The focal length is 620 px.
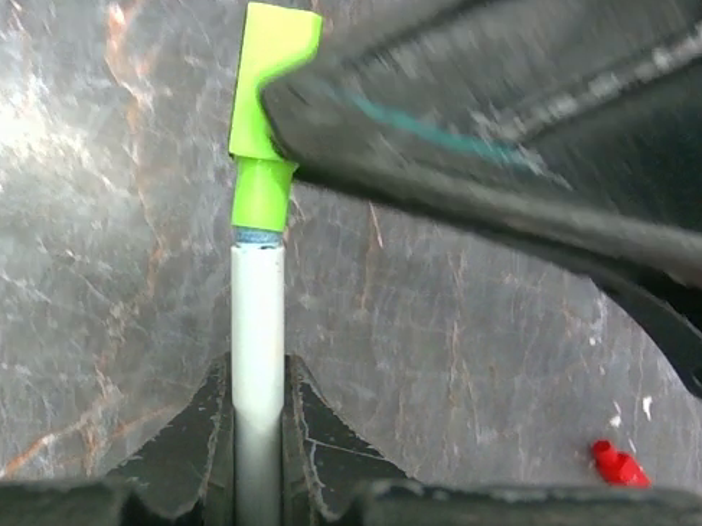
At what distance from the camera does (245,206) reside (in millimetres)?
101

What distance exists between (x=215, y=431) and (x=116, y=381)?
0.118m

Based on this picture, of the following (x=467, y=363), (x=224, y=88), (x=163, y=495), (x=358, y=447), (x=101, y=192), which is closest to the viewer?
(x=163, y=495)

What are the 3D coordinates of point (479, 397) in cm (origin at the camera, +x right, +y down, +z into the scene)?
(5.4, 5.8, 27.7)

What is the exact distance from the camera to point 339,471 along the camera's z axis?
78 millimetres

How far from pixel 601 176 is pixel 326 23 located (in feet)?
0.604

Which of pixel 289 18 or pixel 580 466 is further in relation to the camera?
pixel 580 466

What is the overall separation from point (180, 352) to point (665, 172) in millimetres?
156

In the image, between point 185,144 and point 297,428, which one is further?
point 185,144

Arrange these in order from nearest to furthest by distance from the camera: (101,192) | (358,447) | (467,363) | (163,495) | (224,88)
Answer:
(163,495) < (358,447) < (101,192) < (224,88) < (467,363)

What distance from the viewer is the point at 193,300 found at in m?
0.212

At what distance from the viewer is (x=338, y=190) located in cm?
10.4

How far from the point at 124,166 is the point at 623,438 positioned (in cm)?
27.0

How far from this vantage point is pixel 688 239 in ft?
0.321

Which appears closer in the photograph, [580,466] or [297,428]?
[297,428]

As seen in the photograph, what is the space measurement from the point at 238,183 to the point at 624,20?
0.205 ft

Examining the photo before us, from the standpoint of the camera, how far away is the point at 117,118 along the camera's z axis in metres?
0.204

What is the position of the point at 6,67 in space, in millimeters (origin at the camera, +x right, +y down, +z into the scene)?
(-108, -62, 186)

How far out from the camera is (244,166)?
0.330 ft

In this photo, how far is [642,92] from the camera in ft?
0.326

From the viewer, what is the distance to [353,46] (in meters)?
0.095

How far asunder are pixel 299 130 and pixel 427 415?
0.190 metres

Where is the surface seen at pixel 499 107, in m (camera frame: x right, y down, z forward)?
(0.022, -0.023, 0.099)
